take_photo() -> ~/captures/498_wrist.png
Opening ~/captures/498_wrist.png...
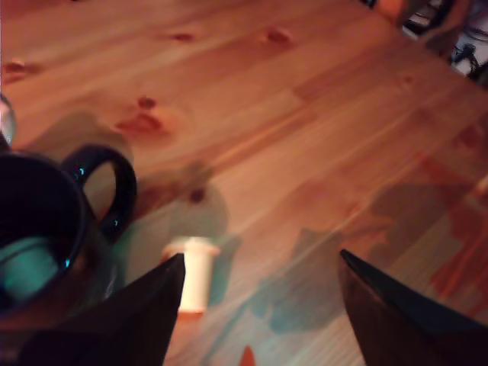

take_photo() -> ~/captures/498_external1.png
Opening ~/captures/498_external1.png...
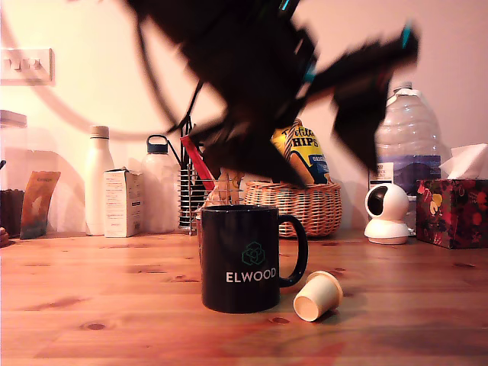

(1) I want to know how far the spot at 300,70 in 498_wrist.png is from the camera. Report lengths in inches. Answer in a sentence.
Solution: The spot at 300,70 in 498_wrist.png sits about 14.7 inches away.
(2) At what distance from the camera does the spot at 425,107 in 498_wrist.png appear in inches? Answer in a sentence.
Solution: The spot at 425,107 in 498_wrist.png sits about 14.3 inches away.
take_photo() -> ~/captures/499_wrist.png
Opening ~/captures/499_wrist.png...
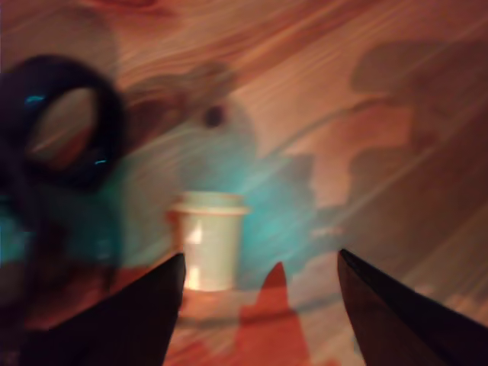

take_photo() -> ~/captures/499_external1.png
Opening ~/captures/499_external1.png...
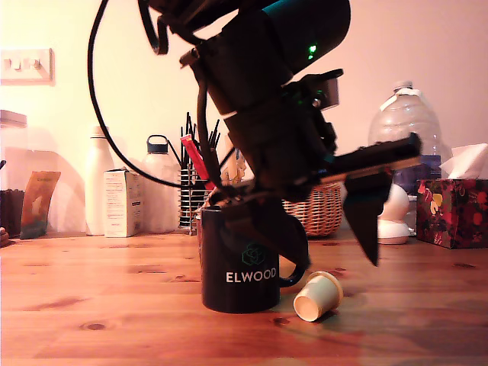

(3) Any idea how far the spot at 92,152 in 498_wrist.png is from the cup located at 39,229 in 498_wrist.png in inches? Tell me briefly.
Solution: 2.8 inches or so.
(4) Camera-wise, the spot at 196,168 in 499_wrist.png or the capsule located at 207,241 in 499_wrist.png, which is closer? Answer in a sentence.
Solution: Pretty sure it's the capsule located at 207,241 in 499_wrist.png.
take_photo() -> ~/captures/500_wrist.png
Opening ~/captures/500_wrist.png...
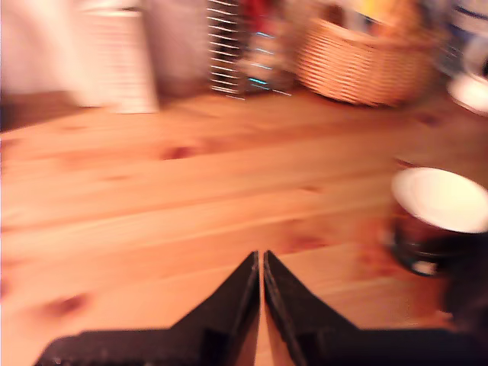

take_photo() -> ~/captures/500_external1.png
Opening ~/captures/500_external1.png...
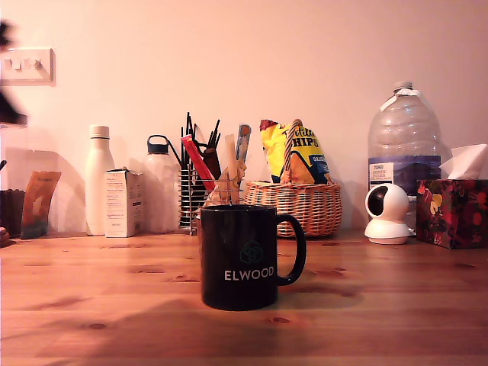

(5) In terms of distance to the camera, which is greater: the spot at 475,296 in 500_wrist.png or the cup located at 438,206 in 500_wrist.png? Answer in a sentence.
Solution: The more distant is the cup located at 438,206 in 500_wrist.png.
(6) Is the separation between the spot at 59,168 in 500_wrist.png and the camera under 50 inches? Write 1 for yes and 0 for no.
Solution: 1
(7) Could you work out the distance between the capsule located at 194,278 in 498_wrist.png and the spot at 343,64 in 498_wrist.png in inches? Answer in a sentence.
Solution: I get 11.6 inches.
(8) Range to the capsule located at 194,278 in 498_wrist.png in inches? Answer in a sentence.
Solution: It's about 8.4 inches away.
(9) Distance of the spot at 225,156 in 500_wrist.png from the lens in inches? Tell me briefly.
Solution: Approximately 19.3 inches.
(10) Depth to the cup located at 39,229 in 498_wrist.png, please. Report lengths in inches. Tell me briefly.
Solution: About 8.6 inches.
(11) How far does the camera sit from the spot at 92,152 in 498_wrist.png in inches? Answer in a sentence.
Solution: The depth is 7.5 inches.
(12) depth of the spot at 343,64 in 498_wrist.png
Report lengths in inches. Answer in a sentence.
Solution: That's 15.3 inches.
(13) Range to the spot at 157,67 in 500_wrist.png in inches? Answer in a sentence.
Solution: It's roughly 24.1 inches from the lens.
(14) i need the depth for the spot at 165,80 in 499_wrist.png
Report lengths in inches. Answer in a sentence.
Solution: The camera is 7.7 inches from the spot at 165,80 in 499_wrist.png.
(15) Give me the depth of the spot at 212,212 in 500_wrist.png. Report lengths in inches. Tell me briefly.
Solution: Depth: 16.1 inches.
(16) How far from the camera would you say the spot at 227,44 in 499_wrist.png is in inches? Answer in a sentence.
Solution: The spot at 227,44 in 499_wrist.png sits about 8.0 inches away.
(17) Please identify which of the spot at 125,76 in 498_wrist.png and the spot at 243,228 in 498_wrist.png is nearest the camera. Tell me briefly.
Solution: The spot at 243,228 in 498_wrist.png.
